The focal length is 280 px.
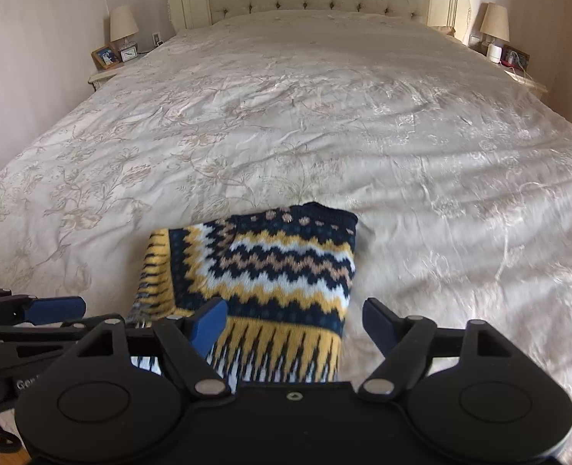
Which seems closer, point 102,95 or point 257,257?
point 257,257

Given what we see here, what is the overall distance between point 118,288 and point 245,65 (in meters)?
0.806

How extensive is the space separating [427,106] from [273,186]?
463 millimetres

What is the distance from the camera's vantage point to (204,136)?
1.670 feet

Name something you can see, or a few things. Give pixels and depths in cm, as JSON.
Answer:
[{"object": "tufted headboard", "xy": [315, 4], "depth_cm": 126.3}, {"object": "lamp", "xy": [123, 24], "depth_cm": 128.0}, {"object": "bedspread", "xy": [369, 138], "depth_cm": 47.2}]

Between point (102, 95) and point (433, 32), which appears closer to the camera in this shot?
point (102, 95)

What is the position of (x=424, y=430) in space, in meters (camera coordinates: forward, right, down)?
(0.039, 0.025, 0.037)

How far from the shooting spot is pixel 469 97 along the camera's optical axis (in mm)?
634

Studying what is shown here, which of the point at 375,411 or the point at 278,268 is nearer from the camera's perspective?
the point at 375,411

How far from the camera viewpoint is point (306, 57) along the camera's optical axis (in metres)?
0.850

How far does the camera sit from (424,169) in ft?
1.325

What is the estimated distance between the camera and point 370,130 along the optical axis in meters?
0.493

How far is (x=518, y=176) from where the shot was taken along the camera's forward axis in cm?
34.6

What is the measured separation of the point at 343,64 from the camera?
78.8 centimetres

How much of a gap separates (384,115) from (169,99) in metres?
0.551

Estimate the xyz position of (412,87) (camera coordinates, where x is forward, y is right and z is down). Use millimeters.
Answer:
(661, 346, -402)

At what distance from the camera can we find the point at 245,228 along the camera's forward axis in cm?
31.0

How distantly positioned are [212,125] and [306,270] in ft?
1.359
